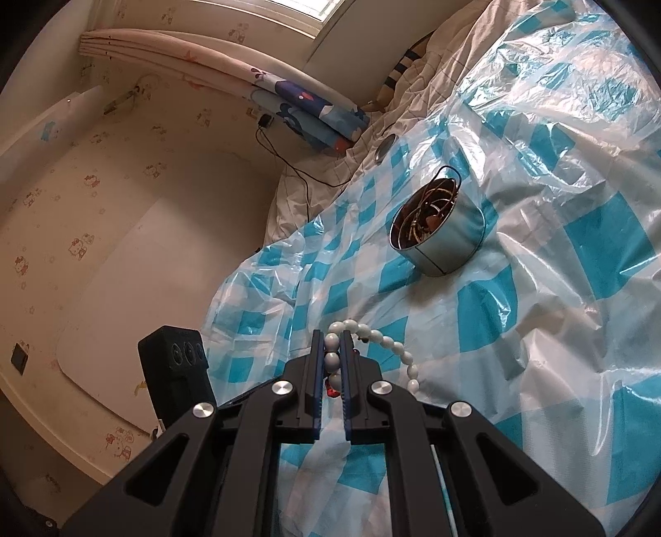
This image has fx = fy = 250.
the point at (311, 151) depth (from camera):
38 in
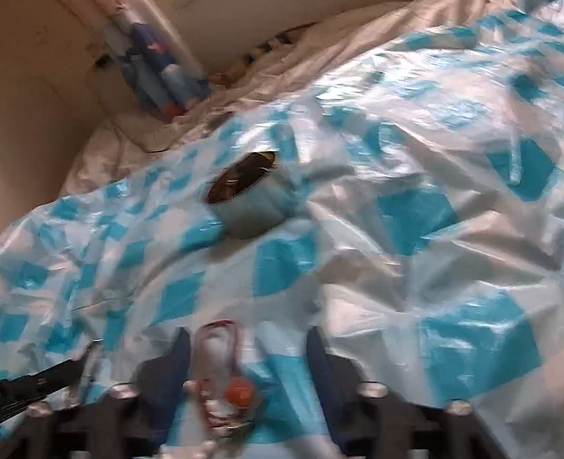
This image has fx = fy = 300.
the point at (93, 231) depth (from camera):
21 in
